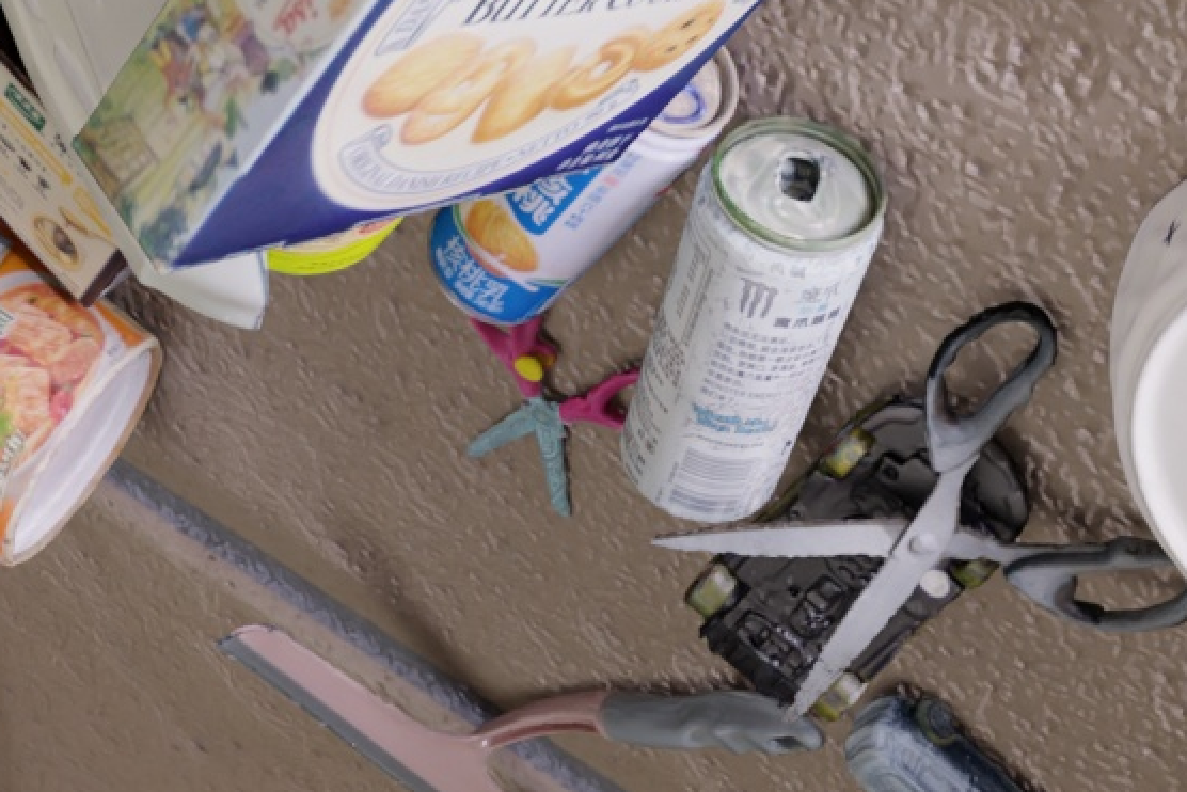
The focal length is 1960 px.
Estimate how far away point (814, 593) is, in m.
0.66
